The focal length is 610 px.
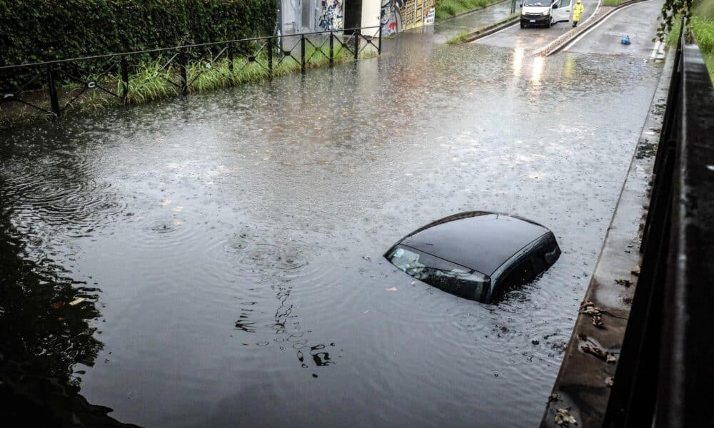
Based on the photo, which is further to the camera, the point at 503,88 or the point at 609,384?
the point at 503,88

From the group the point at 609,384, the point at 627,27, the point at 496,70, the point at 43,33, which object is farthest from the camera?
the point at 627,27

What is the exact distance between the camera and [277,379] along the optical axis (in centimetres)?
472

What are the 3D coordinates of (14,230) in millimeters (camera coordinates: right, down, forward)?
(-3950, 194, 7027)

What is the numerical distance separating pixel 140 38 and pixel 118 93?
11.2 ft

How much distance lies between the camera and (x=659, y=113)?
13148 millimetres

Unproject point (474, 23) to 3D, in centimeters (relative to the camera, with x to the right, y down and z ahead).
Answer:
(703, -1138, 3644)

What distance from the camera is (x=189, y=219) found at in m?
7.48

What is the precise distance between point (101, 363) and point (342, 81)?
13.8m

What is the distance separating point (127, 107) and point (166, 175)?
16.8 ft

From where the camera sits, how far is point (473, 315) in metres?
5.67

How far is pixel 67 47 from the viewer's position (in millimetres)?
14500

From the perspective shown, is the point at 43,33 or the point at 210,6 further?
the point at 210,6

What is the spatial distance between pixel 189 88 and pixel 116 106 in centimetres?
228

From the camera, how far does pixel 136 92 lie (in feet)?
45.2

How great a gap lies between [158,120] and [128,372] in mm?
8492

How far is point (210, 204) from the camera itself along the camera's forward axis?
8008mm

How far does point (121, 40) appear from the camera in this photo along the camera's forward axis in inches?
623

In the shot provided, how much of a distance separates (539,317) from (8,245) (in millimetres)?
5646

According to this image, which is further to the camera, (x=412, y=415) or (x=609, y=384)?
(x=412, y=415)

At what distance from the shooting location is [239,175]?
9141 mm

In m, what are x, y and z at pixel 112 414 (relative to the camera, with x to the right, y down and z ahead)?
(-1.72, 1.41, 4.29)

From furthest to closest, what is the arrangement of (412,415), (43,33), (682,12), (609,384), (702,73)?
1. (43,33)
2. (682,12)
3. (412,415)
4. (609,384)
5. (702,73)
